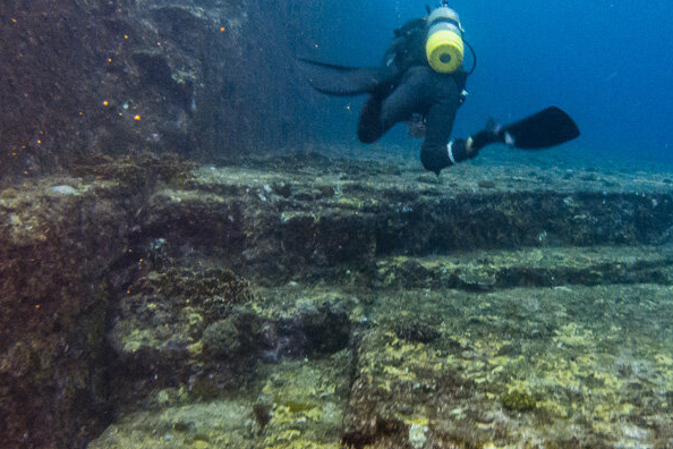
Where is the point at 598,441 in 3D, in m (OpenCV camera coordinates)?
(1.01, 0.84, 1.88)

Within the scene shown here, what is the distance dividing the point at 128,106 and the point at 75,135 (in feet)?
3.08

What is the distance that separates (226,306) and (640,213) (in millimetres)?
5145

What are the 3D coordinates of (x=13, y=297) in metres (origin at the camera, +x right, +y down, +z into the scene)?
(-2.00, 0.44, 2.58)

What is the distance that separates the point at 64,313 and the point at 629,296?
4285 mm

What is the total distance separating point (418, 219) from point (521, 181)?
2.23 metres

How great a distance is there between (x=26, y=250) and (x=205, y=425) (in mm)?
1602

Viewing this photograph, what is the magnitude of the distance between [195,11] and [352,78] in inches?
132

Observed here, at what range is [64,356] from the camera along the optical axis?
2.90 meters

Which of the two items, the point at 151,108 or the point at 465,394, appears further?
the point at 151,108

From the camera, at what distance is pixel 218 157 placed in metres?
6.63

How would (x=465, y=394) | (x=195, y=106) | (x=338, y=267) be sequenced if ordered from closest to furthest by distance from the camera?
1. (x=465, y=394)
2. (x=338, y=267)
3. (x=195, y=106)

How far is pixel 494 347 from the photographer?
270 centimetres

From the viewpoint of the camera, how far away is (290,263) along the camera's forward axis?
399 centimetres

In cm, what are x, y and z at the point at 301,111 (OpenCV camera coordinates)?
(-108, -337, 1279)

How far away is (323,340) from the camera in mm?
3420

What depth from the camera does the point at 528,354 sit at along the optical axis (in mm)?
2633

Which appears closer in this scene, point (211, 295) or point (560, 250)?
point (211, 295)

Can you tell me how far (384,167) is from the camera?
722 cm

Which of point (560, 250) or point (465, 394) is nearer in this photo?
point (465, 394)

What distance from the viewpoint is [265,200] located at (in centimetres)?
409

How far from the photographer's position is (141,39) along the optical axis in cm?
528

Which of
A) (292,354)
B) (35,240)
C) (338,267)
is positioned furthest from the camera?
(338,267)
